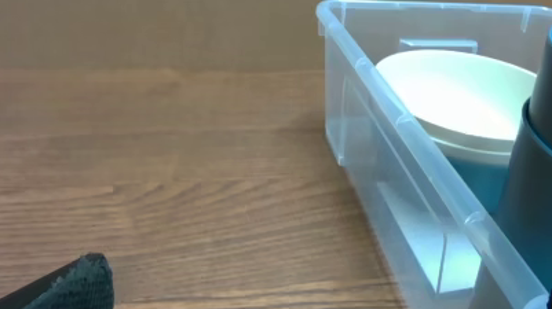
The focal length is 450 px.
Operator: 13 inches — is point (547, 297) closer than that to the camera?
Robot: yes
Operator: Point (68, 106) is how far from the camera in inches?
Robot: Roughly 20.2 inches from the viewpoint.
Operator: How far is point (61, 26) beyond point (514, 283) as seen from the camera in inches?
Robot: Just about 16.2 inches.
